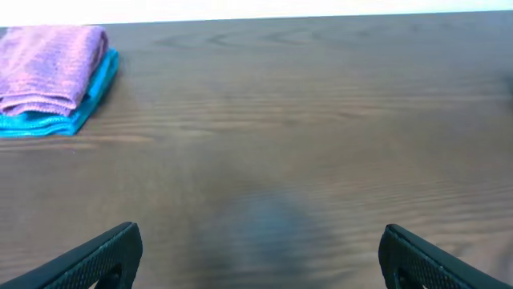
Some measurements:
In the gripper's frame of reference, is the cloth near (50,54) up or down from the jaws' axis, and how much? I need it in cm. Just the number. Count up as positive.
3.3
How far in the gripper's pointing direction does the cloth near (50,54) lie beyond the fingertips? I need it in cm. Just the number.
25.1
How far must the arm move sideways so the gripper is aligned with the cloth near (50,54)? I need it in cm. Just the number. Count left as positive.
24.8
